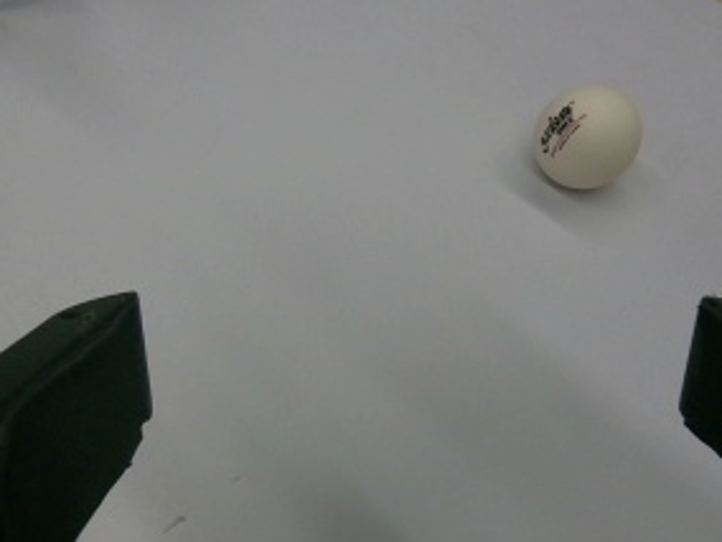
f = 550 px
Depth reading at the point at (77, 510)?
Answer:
2.7 in
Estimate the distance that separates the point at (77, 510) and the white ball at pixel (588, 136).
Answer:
7.6 in
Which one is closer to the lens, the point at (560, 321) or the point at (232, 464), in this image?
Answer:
the point at (232, 464)
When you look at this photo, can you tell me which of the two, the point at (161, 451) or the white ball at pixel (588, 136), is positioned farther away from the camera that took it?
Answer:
the white ball at pixel (588, 136)
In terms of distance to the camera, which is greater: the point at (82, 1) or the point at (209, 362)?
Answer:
the point at (82, 1)
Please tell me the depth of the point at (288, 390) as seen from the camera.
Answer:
6.8 in
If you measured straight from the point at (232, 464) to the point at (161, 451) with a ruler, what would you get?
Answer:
0.8 in
